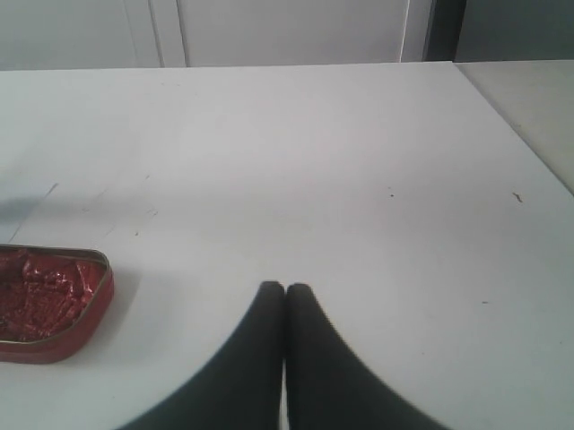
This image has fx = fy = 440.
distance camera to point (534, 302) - 32.0 centimeters
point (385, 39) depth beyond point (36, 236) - 49.8 centimeters
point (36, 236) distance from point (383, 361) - 32.2 centimeters
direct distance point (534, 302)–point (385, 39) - 70.7 centimeters
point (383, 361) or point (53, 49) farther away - Point (53, 49)
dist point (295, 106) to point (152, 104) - 20.0 centimeters
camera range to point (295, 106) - 59.6 centimeters
